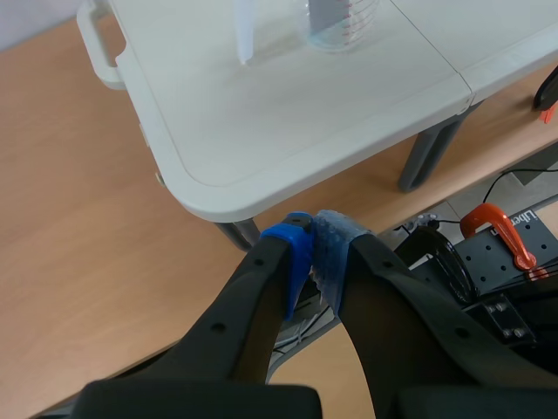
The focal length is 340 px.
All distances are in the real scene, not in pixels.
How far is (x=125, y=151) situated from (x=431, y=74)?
500mm

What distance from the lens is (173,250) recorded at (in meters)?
0.524

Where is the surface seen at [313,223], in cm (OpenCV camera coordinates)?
(1.1, 0.3, 12.6)

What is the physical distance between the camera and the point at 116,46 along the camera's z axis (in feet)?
1.247

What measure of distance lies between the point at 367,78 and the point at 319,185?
0.223 metres

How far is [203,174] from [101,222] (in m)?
0.348

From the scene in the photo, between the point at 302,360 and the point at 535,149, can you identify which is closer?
the point at 302,360

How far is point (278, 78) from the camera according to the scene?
32.3 centimetres

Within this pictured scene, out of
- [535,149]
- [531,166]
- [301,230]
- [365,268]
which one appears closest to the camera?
[365,268]

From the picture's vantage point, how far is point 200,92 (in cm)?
32.8

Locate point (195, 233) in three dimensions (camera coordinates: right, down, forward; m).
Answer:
(-0.133, 0.027, 0.527)

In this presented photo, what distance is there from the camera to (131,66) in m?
0.345

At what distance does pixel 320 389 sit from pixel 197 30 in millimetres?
432

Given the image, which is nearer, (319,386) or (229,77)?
(229,77)

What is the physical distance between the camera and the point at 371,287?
0.090 meters

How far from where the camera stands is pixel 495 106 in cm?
52.3

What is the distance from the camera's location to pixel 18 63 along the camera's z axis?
700mm

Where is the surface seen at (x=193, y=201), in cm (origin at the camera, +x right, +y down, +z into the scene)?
(-7.5, -1.3, 29.2)

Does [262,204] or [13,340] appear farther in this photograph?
[13,340]

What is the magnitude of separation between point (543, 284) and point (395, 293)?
31.7 centimetres

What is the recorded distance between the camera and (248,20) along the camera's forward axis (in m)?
0.288

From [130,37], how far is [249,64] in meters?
0.138

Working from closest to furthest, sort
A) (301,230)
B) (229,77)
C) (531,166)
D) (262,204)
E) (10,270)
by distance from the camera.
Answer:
1. (301,230)
2. (262,204)
3. (229,77)
4. (10,270)
5. (531,166)
